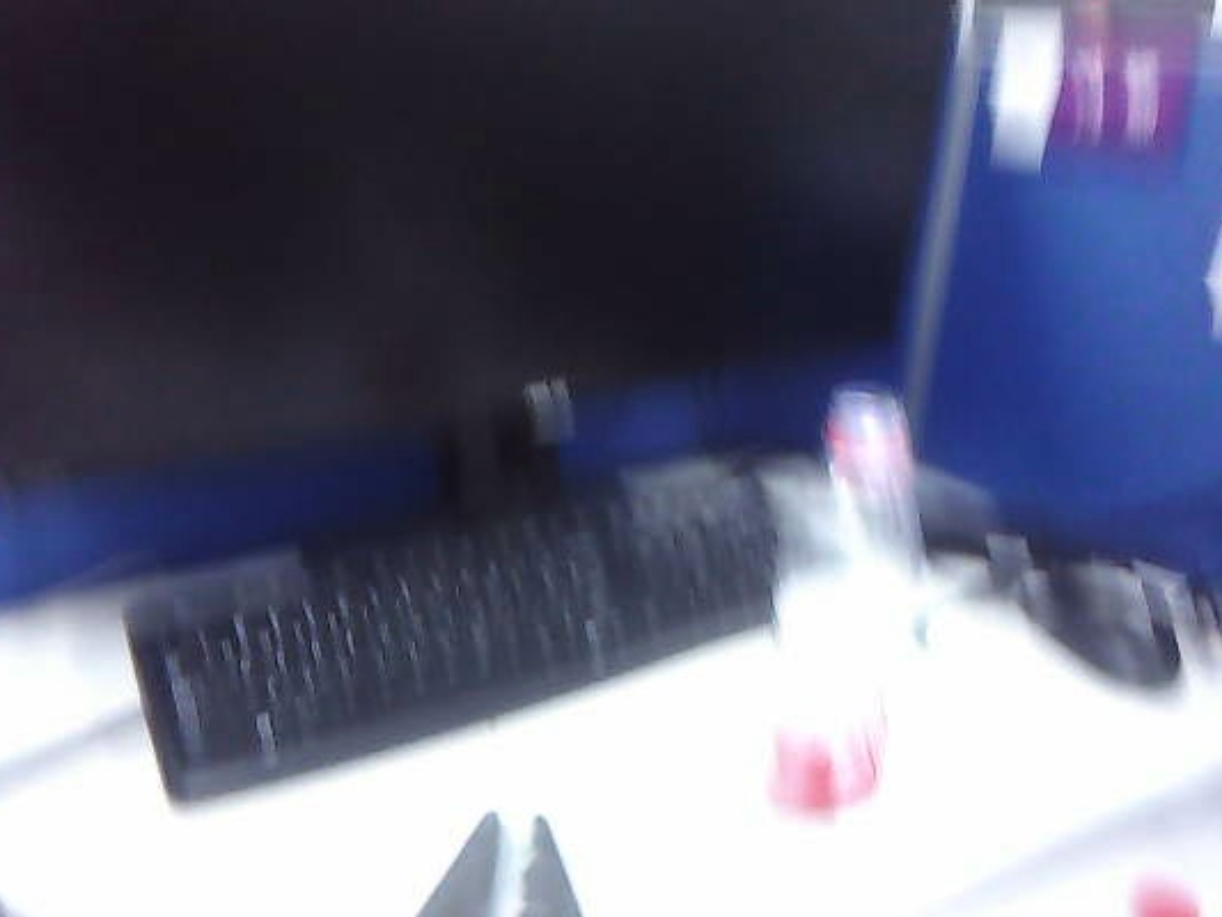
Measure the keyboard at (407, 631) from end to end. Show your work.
Actual size ≈ 40.6 cm
Edges: (142, 705), (774, 531)
Apparent size = √((774 - 142)² + (705 - 531)²) = 656 px
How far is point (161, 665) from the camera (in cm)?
55.0
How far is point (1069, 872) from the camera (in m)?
0.522
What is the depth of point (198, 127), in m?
0.493
